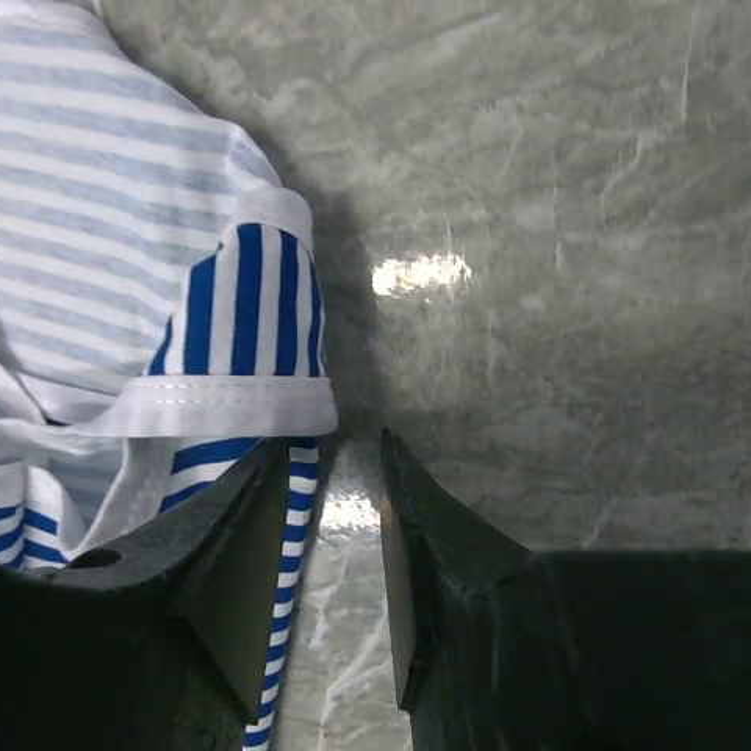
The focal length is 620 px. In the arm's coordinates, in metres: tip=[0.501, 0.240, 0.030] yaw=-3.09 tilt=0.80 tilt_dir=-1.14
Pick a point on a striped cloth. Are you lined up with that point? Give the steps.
Striped cloth: pixel (75, 251)
Spot straight below the gripper: (350, 436)
Offset right in the image ≈ -0.085 m
Offset up in the image ≈ 0.048 m
Image right, in the arm's axes = (cos(yaw), sin(yaw)) = (cos(-3.09), sin(-3.09)) = (-0.999, -0.052)
Image up, in the arm's axes = (-sin(yaw), cos(yaw)) = (0.052, -0.999)
Move = offset right · image right + offset up · image up = -0.085 · (-0.999, -0.052) + 0.048 · (0.052, -0.999) = (0.087, -0.044) m
Target = tip + move = (0.501, 0.240) + (0.087, -0.044) = (0.588, 0.196) m
Distance to move = √(0.087² + (-0.044)²) = 0.097 m
Lined up (within 0.02 m)? 0.097 ≥ 0.02, so no
